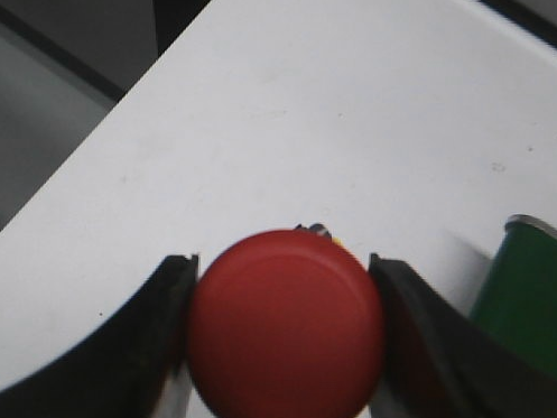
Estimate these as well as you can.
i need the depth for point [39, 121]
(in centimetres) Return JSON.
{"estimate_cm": 110.7}
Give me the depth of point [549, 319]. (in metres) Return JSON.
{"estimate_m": 0.274}
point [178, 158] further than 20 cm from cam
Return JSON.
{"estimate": true}
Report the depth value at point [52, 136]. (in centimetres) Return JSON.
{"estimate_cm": 110.3}
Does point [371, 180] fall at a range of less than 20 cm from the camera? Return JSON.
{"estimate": false}
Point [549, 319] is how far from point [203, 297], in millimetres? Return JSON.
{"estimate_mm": 225}
